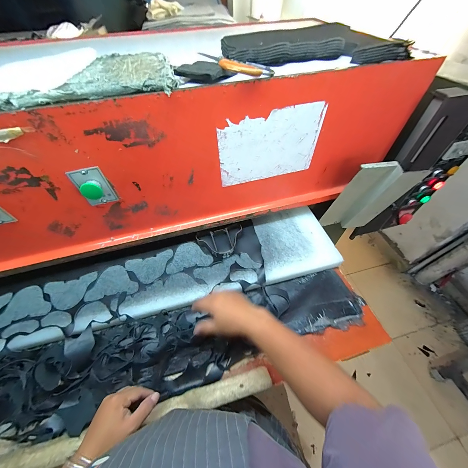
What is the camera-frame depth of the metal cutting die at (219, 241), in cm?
61.7
